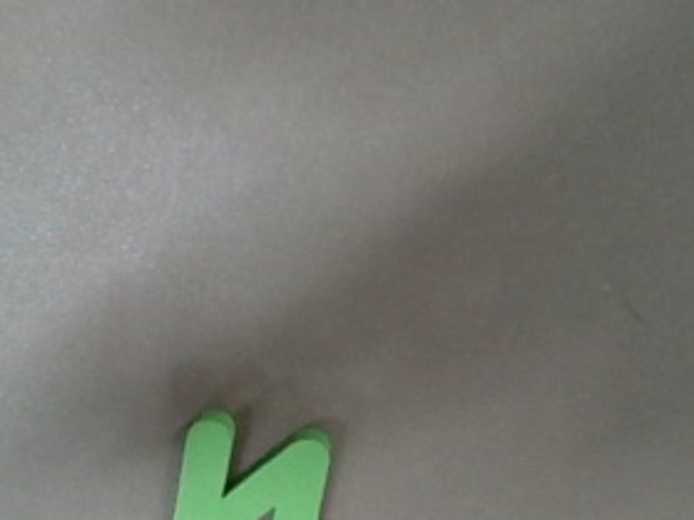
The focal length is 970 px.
Query: Depth reading at the spot at pixel [628, 473]? In cm, please. Answer in JSON.
Result: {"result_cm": 20.8}
Query: The spot at pixel [21, 396] from the spot at pixel [605, 471], distance? In cm, please. Answer in JSON.
Result: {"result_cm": 12.5}
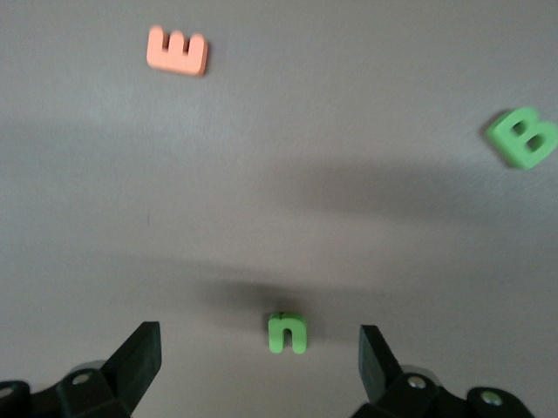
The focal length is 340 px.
Query: Depth reading at the spot at pixel [114, 379]? In cm, please. Answer in JSON.
Result: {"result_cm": 11.2}
Query: The spot at pixel [540, 50] from the spot at pixel [132, 153], distance? In cm, please. Answer in JSON.
Result: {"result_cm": 24.2}
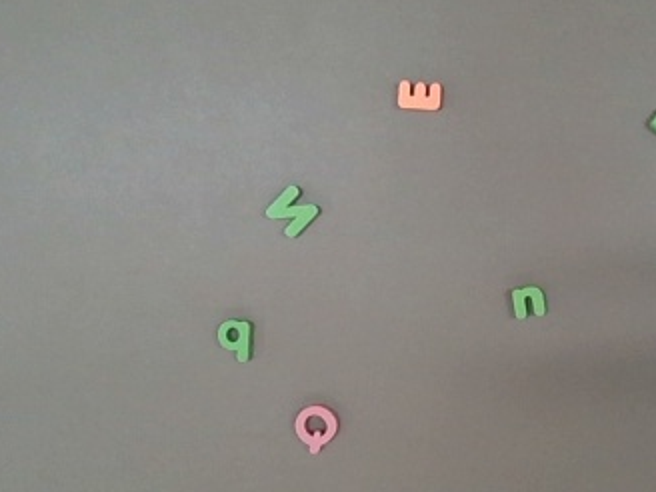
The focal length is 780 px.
Query: Depth reading at the spot at pixel [313, 13]? In cm, please. Answer in JSON.
Result: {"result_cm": 60.0}
Query: The spot at pixel [451, 369] from the spot at pixel [147, 169], distance? In cm, please. Answer in JSON.
Result: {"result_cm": 28.3}
